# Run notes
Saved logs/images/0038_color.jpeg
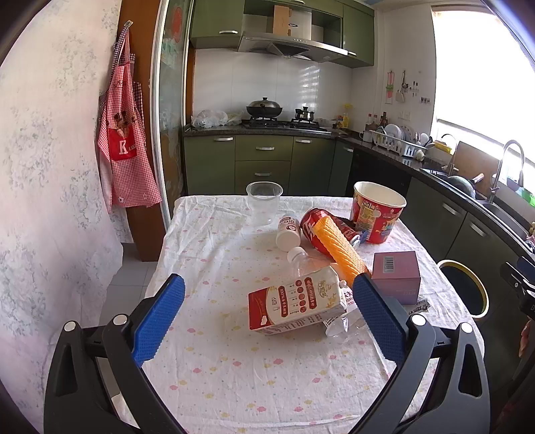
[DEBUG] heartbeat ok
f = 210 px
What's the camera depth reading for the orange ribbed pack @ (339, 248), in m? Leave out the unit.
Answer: 0.261
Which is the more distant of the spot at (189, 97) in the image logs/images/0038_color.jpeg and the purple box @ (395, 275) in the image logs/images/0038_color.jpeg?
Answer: spot at (189, 97) in the image logs/images/0038_color.jpeg
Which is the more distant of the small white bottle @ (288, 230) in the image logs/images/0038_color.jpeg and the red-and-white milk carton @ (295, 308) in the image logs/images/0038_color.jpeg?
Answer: small white bottle
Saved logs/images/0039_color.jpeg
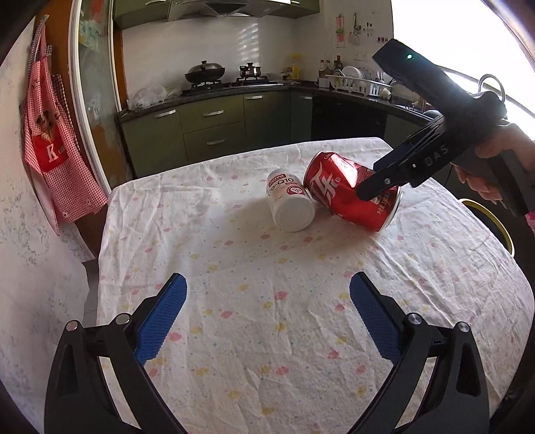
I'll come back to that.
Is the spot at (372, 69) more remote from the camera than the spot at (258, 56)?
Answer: No
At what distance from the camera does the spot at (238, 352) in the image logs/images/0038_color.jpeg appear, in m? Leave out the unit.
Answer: 0.214
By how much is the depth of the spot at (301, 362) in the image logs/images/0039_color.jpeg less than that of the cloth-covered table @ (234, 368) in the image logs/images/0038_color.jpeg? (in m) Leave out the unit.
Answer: 0.071
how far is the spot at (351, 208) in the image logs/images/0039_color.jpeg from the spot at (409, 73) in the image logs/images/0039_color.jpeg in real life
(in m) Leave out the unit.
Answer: 0.149
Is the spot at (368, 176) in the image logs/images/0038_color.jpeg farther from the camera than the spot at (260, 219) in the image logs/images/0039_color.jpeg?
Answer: Yes
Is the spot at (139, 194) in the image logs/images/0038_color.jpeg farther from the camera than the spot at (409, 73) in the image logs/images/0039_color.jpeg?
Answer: Yes
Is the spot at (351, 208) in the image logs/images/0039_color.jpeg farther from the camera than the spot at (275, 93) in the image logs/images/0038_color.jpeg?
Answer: No
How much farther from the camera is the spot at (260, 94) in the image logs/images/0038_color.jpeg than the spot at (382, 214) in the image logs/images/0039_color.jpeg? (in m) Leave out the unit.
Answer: 1.549
